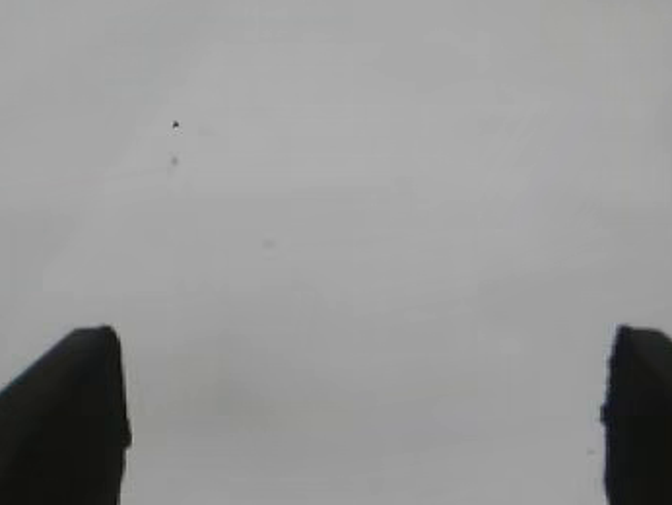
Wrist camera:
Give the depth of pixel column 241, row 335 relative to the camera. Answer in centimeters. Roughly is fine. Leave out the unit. 39
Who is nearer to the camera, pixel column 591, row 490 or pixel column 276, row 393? pixel column 591, row 490
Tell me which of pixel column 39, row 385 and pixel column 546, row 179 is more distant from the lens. pixel column 546, row 179
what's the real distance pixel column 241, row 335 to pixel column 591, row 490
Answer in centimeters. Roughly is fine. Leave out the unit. 27
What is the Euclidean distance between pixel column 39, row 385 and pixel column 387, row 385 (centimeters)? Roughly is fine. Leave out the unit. 27
